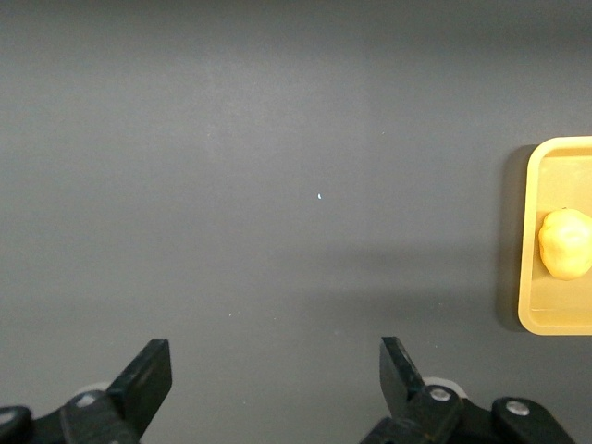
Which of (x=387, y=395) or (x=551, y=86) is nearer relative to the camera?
(x=387, y=395)

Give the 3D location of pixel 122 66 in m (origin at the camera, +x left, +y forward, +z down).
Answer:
(0.240, 0.485, -0.218)

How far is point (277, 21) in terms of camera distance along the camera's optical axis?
1.530ft

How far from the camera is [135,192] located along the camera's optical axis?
0.51 m

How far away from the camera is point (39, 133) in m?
0.51

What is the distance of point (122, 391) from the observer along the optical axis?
0.11m

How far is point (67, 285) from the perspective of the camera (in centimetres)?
53.8

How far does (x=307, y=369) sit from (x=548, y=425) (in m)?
0.48

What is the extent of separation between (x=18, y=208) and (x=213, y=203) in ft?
0.96

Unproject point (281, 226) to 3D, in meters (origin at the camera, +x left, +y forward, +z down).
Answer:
(0.024, 0.507, 0.000)

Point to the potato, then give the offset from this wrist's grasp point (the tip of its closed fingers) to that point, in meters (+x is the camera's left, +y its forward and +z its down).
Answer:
(566,243), offset (-0.343, 0.278, -0.040)

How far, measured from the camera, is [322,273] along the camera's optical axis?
1.687 feet

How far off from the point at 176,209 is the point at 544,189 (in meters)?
0.51

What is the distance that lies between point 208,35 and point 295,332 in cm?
43.0

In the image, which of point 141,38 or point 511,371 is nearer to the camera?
point 141,38

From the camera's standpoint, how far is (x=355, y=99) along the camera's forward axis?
1.560 ft

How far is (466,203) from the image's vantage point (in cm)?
48.9

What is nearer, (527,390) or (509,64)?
(509,64)
